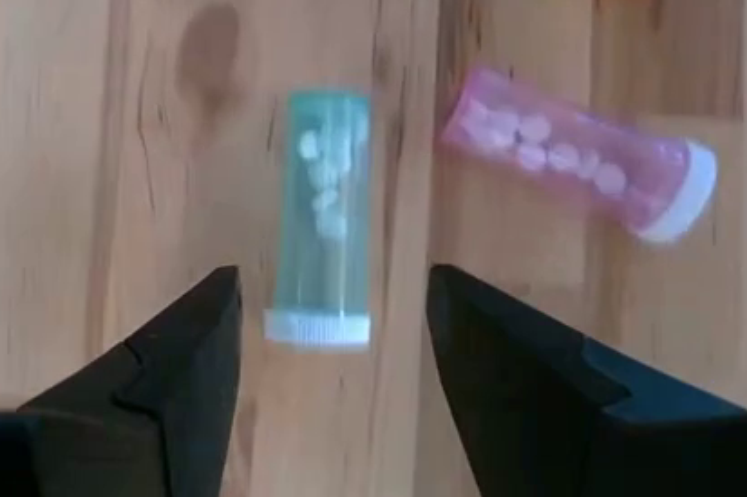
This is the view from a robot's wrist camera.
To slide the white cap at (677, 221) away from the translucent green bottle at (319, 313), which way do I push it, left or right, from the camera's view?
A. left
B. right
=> B.
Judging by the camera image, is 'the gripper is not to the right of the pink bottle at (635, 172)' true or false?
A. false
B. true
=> B.
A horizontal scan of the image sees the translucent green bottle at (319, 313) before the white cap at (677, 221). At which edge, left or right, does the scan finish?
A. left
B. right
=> B.
